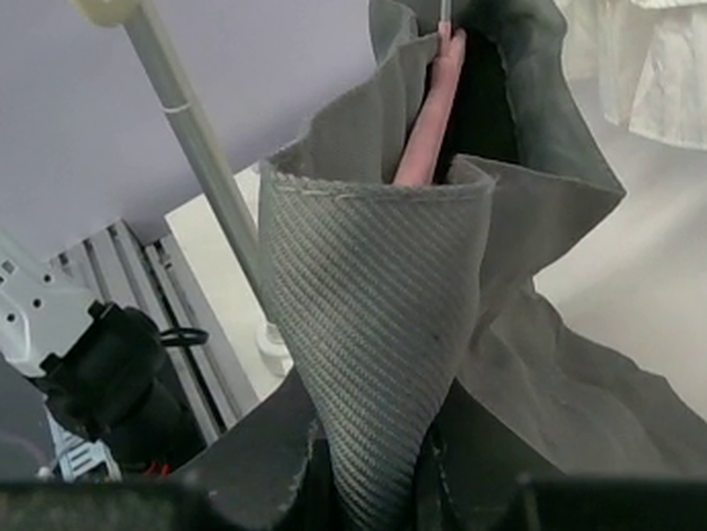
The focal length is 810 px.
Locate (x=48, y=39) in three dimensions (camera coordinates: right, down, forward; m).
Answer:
(-0.289, -0.214, 0.760)

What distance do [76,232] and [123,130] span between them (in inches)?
5.16

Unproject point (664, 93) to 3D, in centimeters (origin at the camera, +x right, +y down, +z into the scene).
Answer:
(17.9, -9.9, 45.1)

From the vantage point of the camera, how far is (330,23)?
2.878 feet

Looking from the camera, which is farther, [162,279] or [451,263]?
[162,279]

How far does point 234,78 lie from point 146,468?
1.400 feet

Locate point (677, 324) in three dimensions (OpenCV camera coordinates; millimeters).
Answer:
(241, 44, 589)

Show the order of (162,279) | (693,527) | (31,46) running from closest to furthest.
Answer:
(693,527) < (31,46) < (162,279)

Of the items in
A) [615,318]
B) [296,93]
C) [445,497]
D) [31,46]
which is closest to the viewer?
[445,497]

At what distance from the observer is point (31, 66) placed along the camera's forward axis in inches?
30.21

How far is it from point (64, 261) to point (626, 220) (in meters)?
0.588

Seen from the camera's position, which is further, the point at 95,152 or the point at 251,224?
the point at 95,152

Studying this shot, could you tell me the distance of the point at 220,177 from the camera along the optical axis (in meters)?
0.554

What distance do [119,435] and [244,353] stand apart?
13.5 centimetres

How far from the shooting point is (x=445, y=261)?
87 mm

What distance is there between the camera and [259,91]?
0.887 m

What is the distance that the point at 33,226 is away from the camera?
2.835ft

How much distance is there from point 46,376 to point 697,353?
454mm

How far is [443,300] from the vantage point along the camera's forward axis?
0.088 m

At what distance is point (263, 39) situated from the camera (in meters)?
0.855

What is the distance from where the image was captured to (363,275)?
0.277 feet

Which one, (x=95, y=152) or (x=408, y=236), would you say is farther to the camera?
(x=95, y=152)

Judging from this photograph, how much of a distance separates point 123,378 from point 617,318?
1.207 ft
